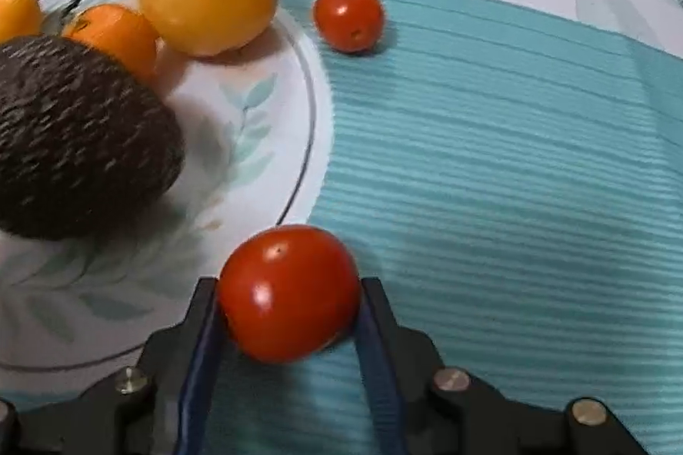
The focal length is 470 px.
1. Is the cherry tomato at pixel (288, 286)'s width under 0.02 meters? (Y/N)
N
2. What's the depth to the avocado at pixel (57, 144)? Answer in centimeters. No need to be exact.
Around 11 centimeters.
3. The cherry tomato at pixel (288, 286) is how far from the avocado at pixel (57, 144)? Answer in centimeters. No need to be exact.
Looks like 7 centimeters.
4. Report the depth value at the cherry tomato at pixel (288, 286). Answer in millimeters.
The camera is 104 millimeters from the cherry tomato at pixel (288, 286).
